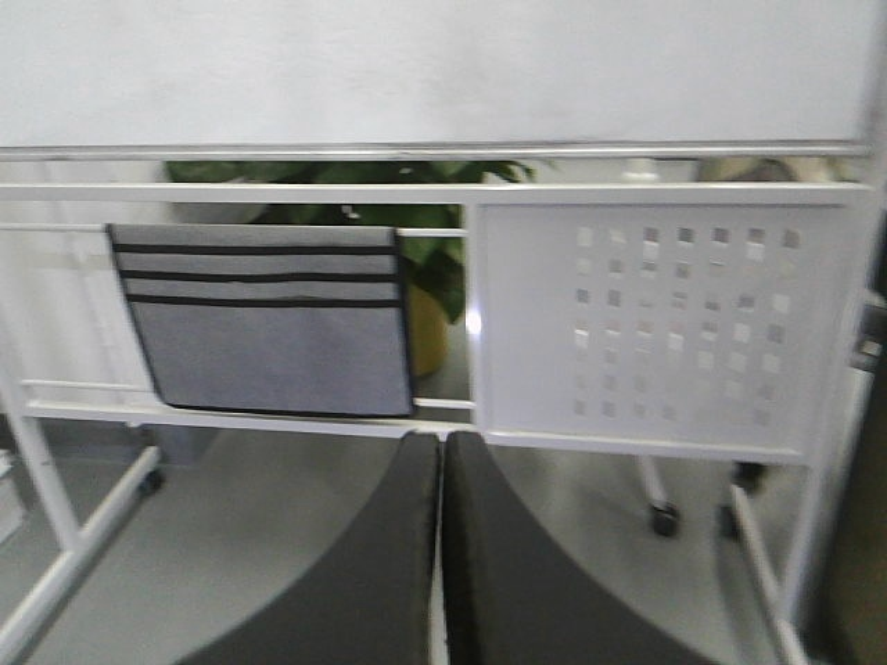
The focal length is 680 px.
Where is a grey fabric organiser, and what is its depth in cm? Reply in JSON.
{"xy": [266, 319], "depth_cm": 94.8}
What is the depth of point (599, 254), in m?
0.840
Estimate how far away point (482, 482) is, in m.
0.096
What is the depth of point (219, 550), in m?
1.375
